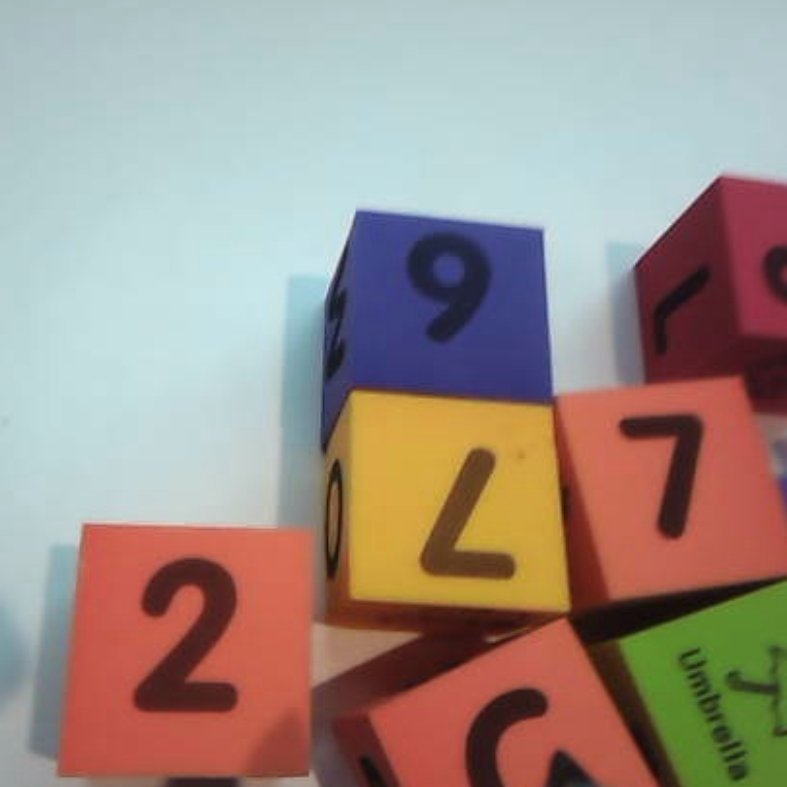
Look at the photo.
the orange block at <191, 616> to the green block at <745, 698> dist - 12.2cm
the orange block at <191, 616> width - 4.8cm
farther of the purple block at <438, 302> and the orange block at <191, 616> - The purple block
